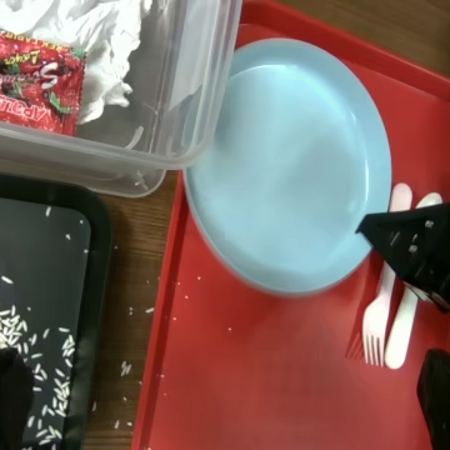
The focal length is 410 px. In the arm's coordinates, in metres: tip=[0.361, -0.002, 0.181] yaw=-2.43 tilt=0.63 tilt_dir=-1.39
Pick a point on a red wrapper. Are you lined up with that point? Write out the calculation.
Red wrapper: at (4, 76)
Where the gripper would land if it went straight down: (125, 296)
Offset right in the image: about -0.074 m
Offset up in the image: about 0.124 m
Image right, in the arm's axes = (cos(yaw), sin(yaw)) = (cos(-2.43), sin(-2.43)) = (-0.757, -0.653)
Image up, in the arm's axes = (-sin(yaw), cos(yaw)) = (0.653, -0.757)
Move = offset right * image right + offset up * image up = -0.074 * (-0.757, -0.653) + 0.124 * (0.653, -0.757) = (0.137, -0.046) m
Target = tip + move = (0.361, -0.002) + (0.137, -0.046) = (0.498, -0.048) m
Length of the move = sqrt(0.137^2 + (-0.046)^2) = 0.145 m
Lined up (within 0.02 m)? 0.145 >= 0.02, so no
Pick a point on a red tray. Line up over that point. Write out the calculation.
Red tray: at (259, 383)
Where the gripper would land if it went straight down: (125, 296)
Offset right in the image: about 0.100 m
Offset up in the image: about -0.068 m
Image right, in the arm's axes = (cos(yaw), sin(yaw)) = (cos(-2.43), sin(-2.43)) = (-0.757, -0.653)
Image up, in the arm's axes = (-sin(yaw), cos(yaw)) = (0.653, -0.757)
Move = offset right * image right + offset up * image up = 0.100 * (-0.757, -0.653) + (-0.068) * (0.653, -0.757) = (-0.120, -0.014) m
Target = tip + move = (0.361, -0.002) + (-0.120, -0.014) = (0.241, -0.016) m
Length of the move = sqrt((-0.120)^2 + (-0.014)^2) = 0.121 m
Lined up before the move (within 0.02 m)? 0.121 >= 0.02, so no
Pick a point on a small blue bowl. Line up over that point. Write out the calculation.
Small blue bowl: at (290, 176)
Where the gripper would land if it went straight down: (125, 296)
Offset right in the image: about 0.124 m
Offset up in the image: about 0.091 m
Image right, in the arm's axes = (cos(yaw), sin(yaw)) = (cos(-2.43), sin(-2.43)) = (-0.757, -0.653)
Image up, in the arm's axes = (-sin(yaw), cos(yaw)) = (0.653, -0.757)
Move = offset right * image right + offset up * image up = 0.124 * (-0.757, -0.653) + 0.091 * (0.653, -0.757) = (-0.034, -0.150) m
Target = tip + move = (0.361, -0.002) + (-0.034, -0.150) = (0.327, -0.152) m
Length of the move = sqrt((-0.034)^2 + (-0.150)^2) = 0.154 m
Lined up before the move (within 0.02 m)? 0.154 >= 0.02, so no
